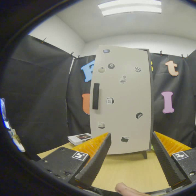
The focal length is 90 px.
Along the camera's viewing axis, point (185, 121) is 69.2cm out.
The actual distance between the small white box at (79, 139) and the shoe cabinet at (121, 100) is close to 56.0cm.
The distance between the lens and point (73, 80) is 129.9cm.
The camera is separated from the small white box at (79, 139) by 72.0cm.
